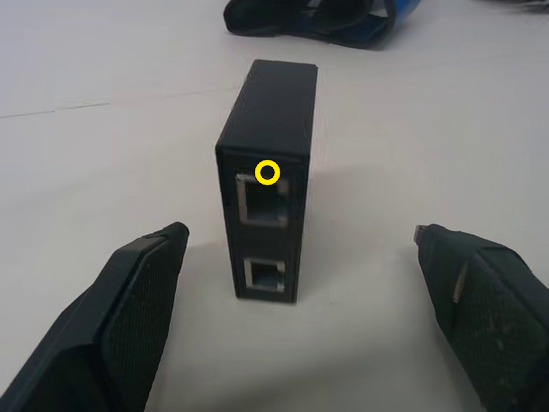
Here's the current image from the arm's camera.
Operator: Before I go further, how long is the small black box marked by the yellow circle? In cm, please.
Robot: 7 cm
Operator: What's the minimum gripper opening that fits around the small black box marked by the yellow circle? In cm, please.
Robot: 2 cm
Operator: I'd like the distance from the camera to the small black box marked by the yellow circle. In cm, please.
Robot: 7 cm
